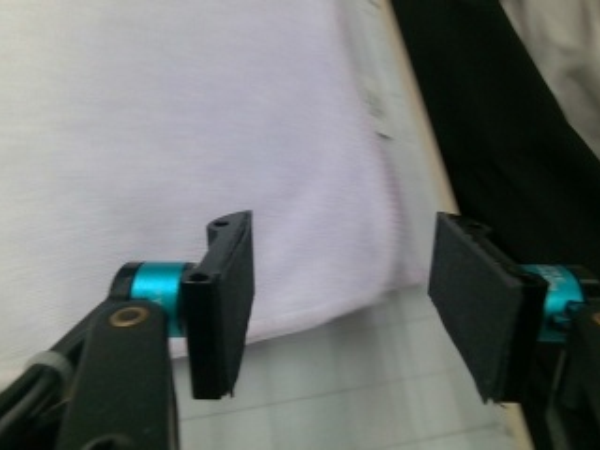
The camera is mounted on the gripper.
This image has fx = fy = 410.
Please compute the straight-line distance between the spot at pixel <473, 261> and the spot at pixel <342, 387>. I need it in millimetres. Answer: 80 millimetres
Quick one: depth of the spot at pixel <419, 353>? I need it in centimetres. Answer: 14.8 centimetres
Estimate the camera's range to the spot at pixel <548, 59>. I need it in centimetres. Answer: 31.2 centimetres
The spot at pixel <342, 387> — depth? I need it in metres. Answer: 0.144 metres
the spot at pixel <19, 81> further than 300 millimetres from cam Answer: No
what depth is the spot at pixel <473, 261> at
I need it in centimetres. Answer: 8.6 centimetres
